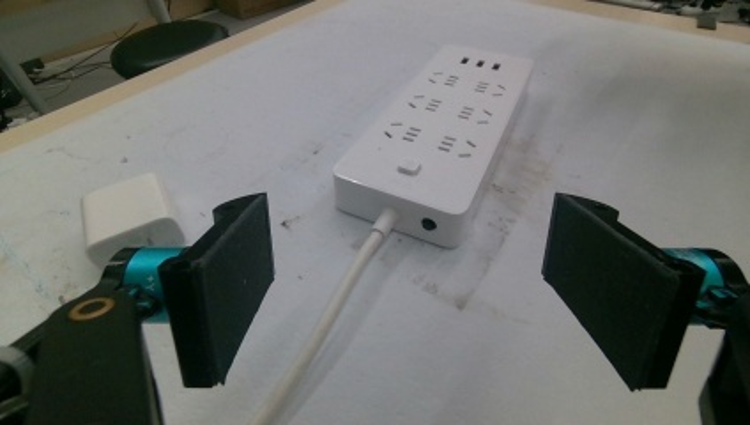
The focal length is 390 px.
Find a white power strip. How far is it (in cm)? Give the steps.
Position in the image: (437, 133)
Edges: (385, 115), (495, 159)
Span in pixels = √((495 - 385)² + (159 - 115)²) = 118 px
Actual span ≈ 8.5 cm
Depth = focal length · actual span / span in pixels = 390 · 8.5 / 118 = 28.1 cm
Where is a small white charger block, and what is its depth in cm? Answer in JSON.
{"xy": [130, 213], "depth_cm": 21.7}
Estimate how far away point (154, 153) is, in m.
0.304
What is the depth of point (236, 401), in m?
0.172
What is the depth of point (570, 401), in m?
0.170
